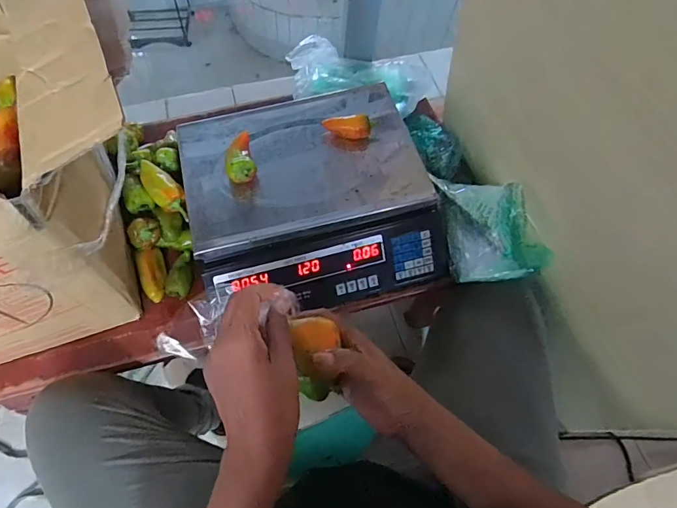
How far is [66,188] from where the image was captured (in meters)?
0.40

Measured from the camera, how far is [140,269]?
59.4 centimetres

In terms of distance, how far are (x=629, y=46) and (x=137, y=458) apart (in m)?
0.61

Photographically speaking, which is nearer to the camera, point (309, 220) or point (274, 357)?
point (274, 357)

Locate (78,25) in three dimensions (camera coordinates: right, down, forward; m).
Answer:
(-0.248, -0.217, 0.358)

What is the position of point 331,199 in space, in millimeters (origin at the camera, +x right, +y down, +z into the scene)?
(-13, -77, 572)

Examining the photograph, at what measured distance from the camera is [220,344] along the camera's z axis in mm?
326

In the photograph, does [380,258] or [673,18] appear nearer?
[673,18]

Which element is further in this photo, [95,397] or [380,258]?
[380,258]

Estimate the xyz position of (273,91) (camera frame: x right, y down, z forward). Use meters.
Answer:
(-0.198, -0.481, 1.189)

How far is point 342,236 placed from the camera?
57.1 cm

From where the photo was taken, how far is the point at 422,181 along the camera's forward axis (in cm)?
58.8

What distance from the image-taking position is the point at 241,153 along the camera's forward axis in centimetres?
56.0

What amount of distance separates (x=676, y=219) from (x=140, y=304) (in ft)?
2.02

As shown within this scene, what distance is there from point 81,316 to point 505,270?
1.866ft

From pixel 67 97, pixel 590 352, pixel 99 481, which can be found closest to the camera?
pixel 67 97

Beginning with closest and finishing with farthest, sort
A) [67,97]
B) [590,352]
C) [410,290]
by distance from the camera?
[67,97], [590,352], [410,290]

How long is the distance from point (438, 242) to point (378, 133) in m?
0.18

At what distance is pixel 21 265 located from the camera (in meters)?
0.38

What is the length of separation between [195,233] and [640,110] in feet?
1.56

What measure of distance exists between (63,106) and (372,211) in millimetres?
372

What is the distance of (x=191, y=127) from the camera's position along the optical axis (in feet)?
2.01

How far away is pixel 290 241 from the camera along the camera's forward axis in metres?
0.56
